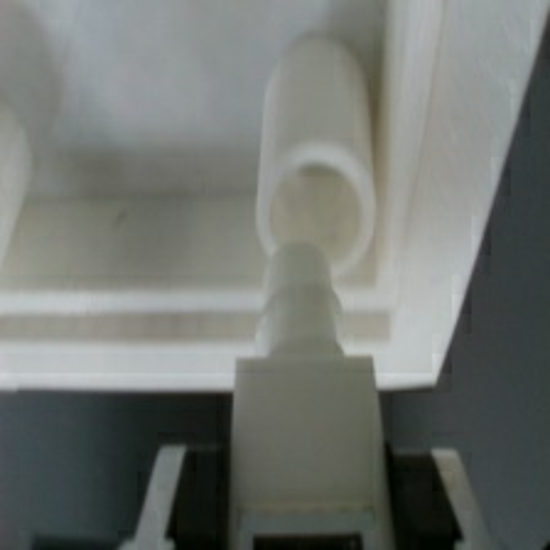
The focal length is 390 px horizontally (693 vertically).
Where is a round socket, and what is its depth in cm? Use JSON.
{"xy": [320, 185], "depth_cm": 12.2}
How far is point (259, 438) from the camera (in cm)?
7.2
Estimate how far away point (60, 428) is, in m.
0.253
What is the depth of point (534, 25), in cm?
7.7
